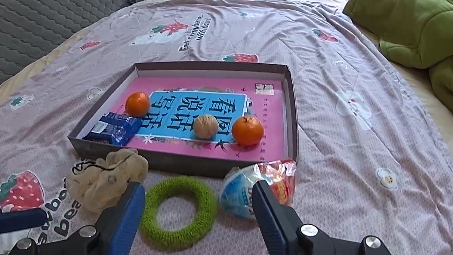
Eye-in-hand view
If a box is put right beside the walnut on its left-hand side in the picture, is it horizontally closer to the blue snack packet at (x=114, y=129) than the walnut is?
Yes

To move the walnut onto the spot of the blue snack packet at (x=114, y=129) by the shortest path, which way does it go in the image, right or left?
Left

